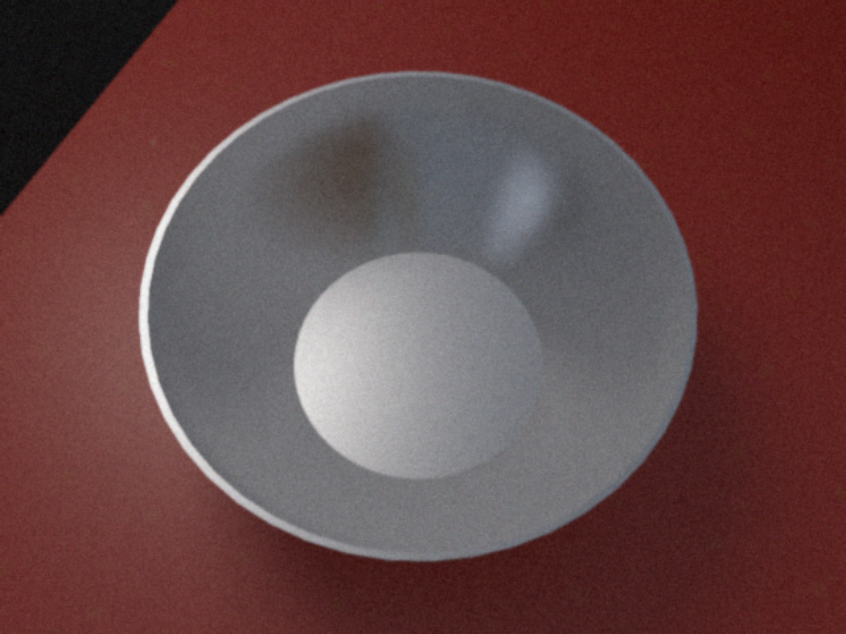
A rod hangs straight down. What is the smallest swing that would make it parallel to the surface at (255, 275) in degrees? 37
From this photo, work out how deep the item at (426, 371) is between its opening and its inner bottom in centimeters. 6.7
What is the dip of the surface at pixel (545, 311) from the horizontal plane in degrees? 50
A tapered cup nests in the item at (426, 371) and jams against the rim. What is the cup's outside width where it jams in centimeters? 19.2
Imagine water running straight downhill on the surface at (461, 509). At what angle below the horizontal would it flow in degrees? 54
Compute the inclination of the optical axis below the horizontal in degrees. 63
